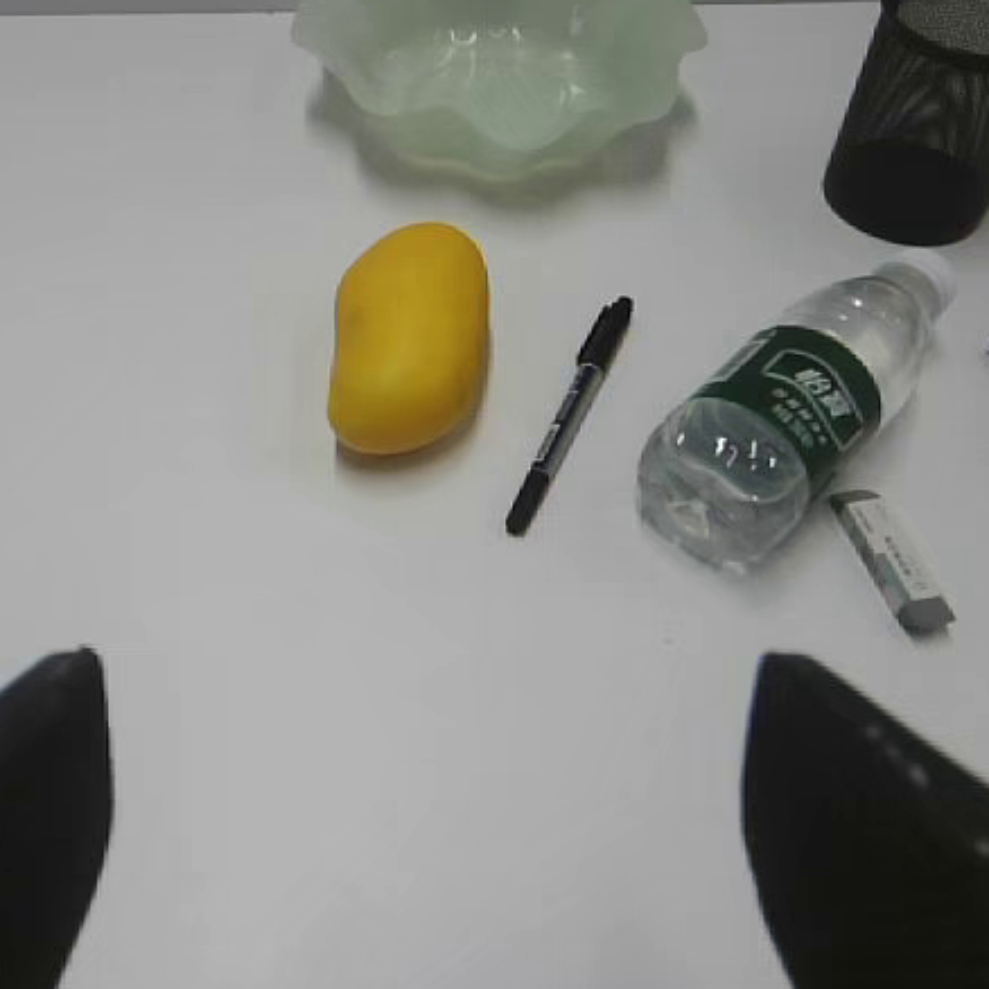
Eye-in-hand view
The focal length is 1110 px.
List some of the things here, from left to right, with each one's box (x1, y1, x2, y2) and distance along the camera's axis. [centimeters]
yellow mango: [327, 224, 490, 456], 42.3 cm
black marker pen: [506, 296, 632, 535], 48.1 cm
plastic water bottle: [639, 251, 955, 571], 39.1 cm

